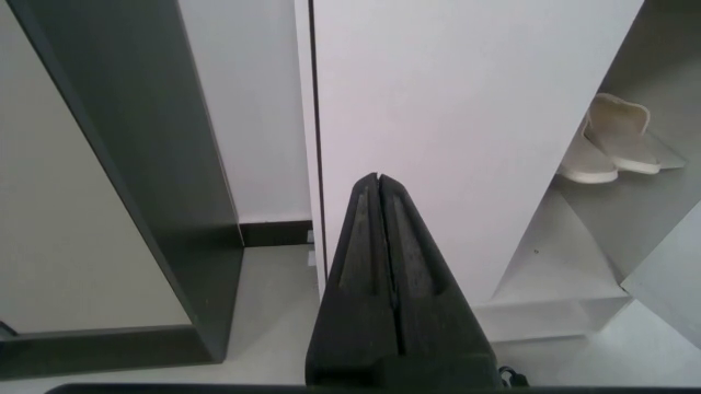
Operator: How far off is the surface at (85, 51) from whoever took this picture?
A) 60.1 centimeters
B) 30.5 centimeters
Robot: B
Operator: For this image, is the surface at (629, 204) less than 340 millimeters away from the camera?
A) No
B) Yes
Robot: A
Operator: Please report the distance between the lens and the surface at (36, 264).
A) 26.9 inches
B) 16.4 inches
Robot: B
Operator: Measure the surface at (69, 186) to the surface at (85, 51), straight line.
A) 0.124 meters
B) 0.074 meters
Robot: A
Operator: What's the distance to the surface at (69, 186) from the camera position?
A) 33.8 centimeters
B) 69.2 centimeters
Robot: A
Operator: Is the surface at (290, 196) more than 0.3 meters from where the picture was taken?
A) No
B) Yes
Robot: B
